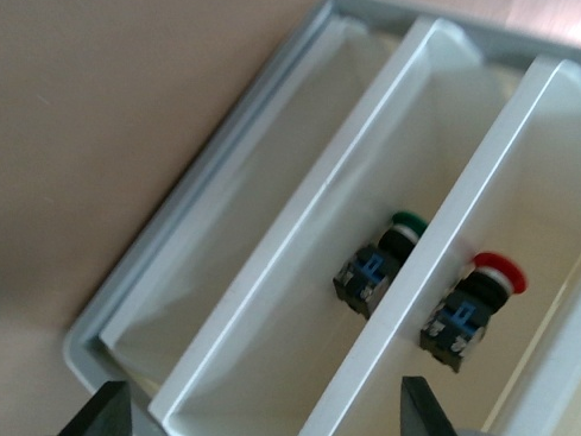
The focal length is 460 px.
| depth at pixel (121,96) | 23cm |
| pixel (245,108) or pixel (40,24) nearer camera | pixel (40,24) |
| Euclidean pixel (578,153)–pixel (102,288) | 28cm |
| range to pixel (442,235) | 20cm |
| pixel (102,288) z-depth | 28cm |
